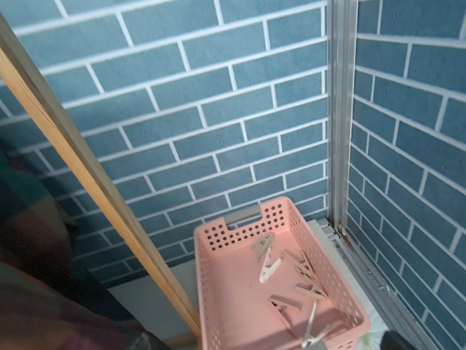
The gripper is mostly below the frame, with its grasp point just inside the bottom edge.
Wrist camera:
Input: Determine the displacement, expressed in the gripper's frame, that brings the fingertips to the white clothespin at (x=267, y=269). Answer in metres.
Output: Right 0.012 m, down 0.224 m and forward 0.308 m.
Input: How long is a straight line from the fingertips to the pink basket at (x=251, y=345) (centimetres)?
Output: Around 31.8 cm.
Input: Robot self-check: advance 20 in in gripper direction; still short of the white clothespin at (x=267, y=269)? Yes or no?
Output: No.
